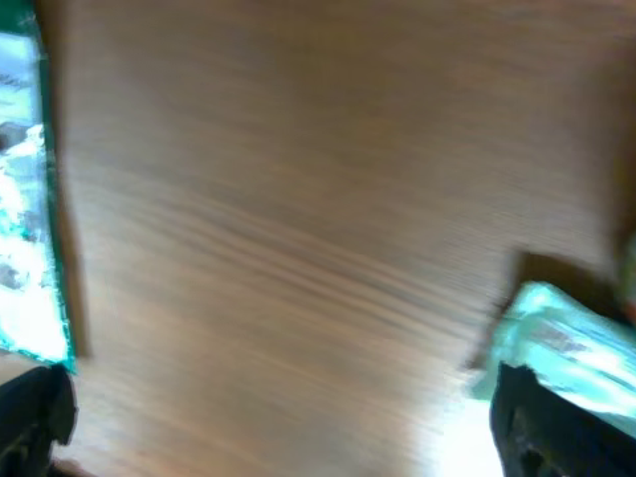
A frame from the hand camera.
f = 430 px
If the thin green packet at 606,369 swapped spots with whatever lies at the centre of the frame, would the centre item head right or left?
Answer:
right
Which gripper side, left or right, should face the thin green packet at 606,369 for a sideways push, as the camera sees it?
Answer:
right
